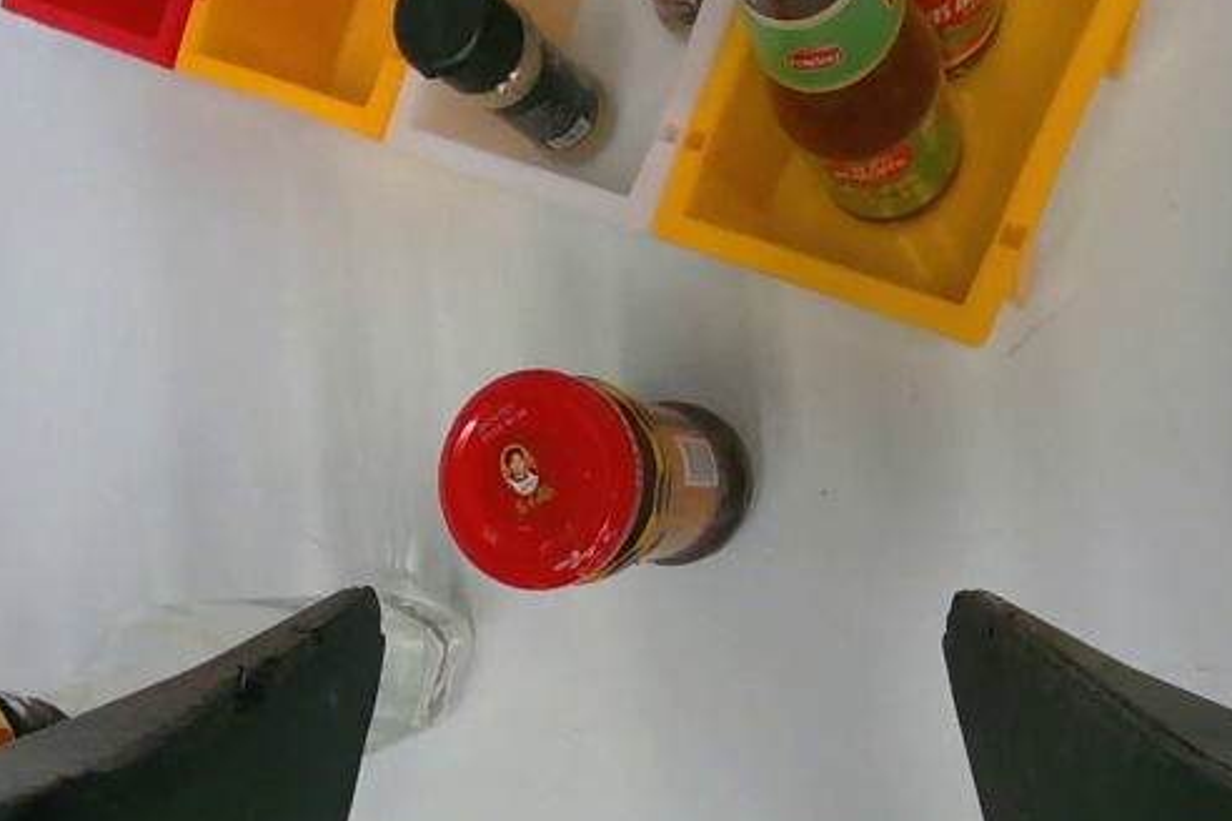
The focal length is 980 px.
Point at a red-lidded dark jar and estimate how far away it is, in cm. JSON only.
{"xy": [577, 481], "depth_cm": 28.1}
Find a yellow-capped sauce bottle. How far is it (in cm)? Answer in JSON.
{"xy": [850, 56], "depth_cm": 25.2}
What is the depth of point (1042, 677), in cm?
11.2
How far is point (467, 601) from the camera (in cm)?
45.2
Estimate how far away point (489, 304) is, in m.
0.449
